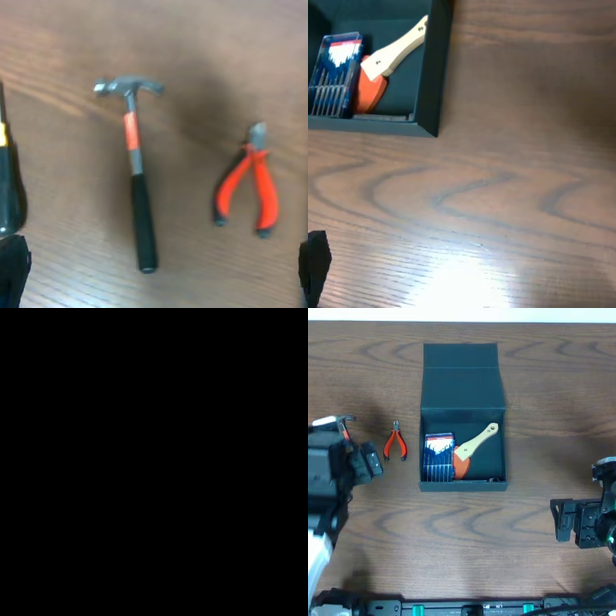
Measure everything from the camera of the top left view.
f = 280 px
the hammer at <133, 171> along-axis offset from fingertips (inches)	5.9
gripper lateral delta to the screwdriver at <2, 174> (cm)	13.7 left
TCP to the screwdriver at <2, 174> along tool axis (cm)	13.0
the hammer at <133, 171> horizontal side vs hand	left
